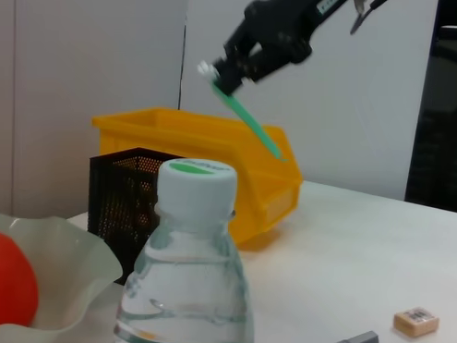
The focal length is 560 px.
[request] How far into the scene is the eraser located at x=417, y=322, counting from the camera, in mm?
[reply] From where the picture was taken, the eraser located at x=417, y=322 is about 461 mm away.
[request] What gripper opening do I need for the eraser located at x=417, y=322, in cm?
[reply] The estimated width of the eraser located at x=417, y=322 is 2.3 cm.
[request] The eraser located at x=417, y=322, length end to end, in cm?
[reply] The object referred to as the eraser located at x=417, y=322 is roughly 3.4 cm long.
